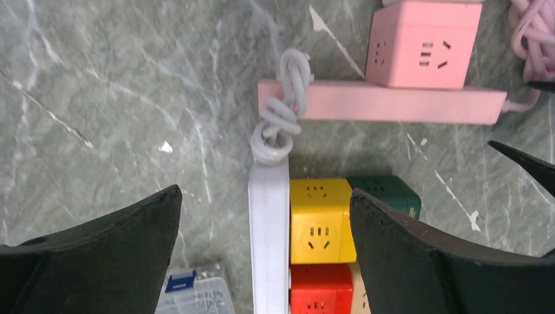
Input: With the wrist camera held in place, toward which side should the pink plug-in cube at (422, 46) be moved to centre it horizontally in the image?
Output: left
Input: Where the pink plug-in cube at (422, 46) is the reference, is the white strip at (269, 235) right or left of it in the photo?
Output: left
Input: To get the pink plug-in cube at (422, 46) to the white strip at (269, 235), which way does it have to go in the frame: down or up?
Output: down
